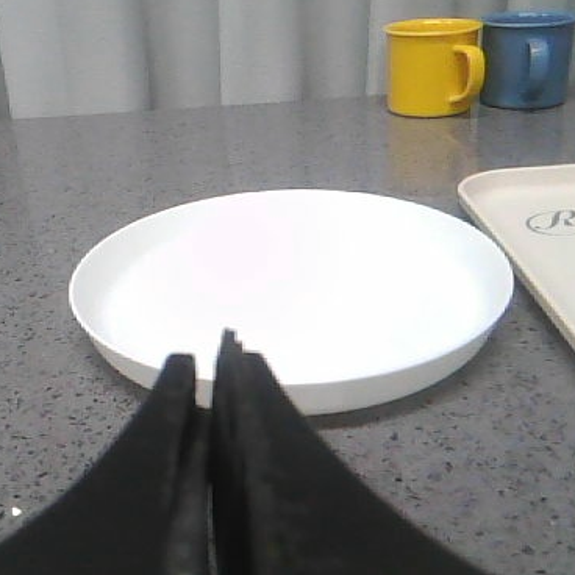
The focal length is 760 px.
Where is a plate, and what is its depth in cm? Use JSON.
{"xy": [364, 294], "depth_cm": 34.0}
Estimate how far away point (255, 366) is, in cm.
10.9
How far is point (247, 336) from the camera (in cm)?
31.4
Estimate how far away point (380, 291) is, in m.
0.341
